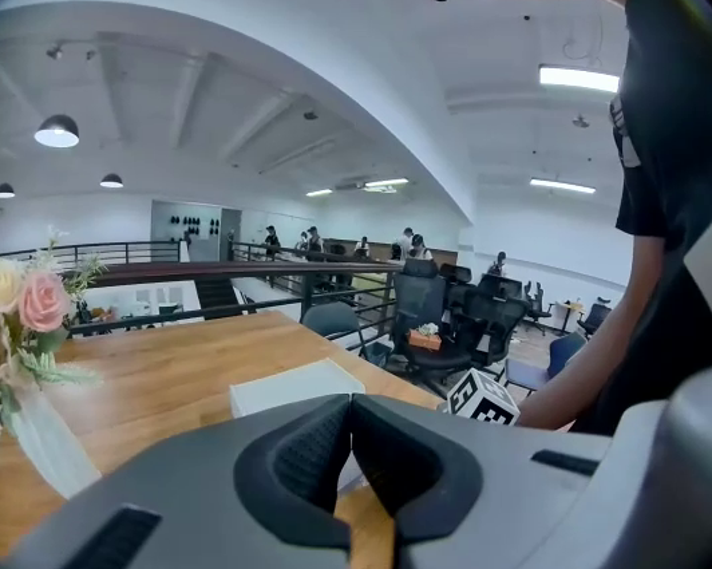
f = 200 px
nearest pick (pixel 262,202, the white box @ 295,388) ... the white box @ 295,388
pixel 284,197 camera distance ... 6.19 m
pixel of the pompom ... no pompom in view
